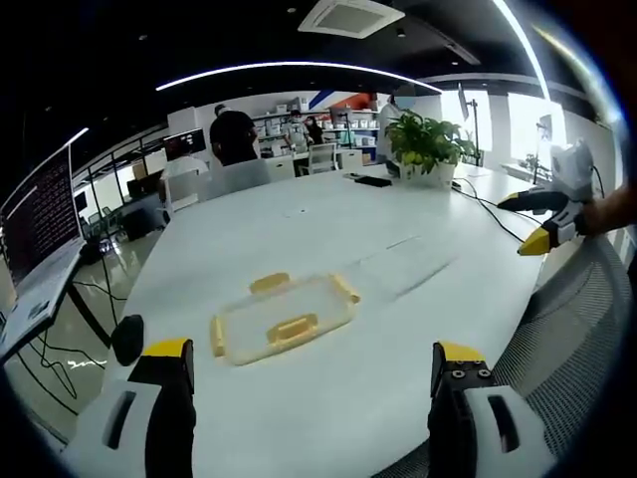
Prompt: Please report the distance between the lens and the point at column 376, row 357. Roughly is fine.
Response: about 0.2 m

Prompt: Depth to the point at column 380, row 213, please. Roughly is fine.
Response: about 0.5 m

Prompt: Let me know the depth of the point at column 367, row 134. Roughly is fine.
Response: about 5.2 m

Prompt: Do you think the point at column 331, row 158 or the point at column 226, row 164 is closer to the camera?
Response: the point at column 226, row 164

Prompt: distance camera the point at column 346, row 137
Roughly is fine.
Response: about 4.5 m

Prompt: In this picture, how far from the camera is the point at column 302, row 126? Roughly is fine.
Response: about 4.6 m

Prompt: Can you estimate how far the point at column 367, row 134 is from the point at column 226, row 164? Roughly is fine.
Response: about 4.4 m

